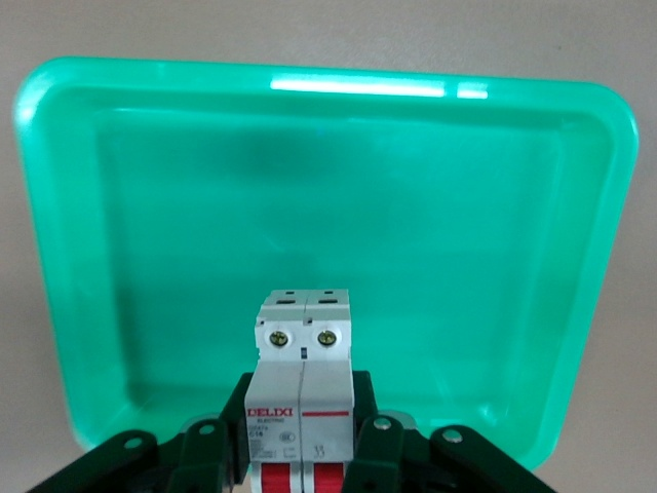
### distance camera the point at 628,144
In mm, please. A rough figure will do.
207

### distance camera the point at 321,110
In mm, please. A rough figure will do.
227

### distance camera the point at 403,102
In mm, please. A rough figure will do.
212

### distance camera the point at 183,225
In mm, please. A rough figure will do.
252

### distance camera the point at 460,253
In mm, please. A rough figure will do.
258

